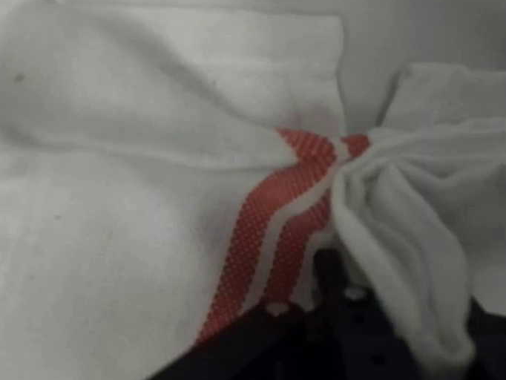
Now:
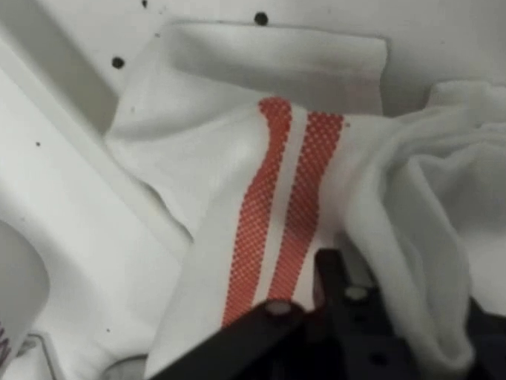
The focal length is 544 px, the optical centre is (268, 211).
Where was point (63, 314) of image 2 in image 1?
out of view
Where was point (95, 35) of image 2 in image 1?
out of view
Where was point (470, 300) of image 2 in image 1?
on the gripper
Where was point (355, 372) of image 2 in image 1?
on the gripper
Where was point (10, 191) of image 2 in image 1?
out of view
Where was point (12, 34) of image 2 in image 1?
out of view
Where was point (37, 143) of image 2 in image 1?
out of view
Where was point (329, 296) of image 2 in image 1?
on the gripper
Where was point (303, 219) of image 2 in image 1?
moved
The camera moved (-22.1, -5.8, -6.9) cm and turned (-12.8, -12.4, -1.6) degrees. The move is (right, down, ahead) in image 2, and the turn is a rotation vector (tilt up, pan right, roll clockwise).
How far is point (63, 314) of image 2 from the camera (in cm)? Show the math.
In image 1: out of view, so can't triangulate
Estimated depth: about 30.6 cm
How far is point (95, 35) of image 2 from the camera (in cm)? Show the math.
In image 1: out of view, so can't triangulate
Estimated depth: about 22.6 cm
